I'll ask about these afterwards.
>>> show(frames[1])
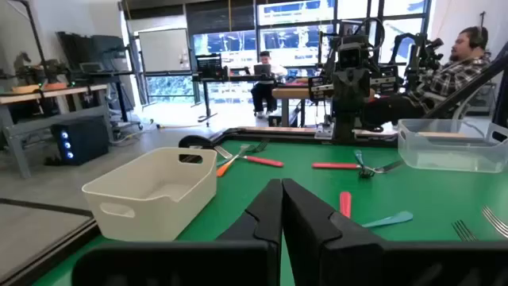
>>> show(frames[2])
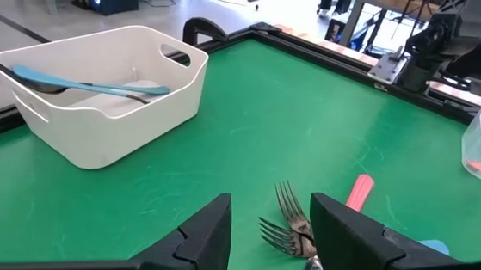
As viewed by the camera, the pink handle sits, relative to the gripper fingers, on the right.
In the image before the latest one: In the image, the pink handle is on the right.
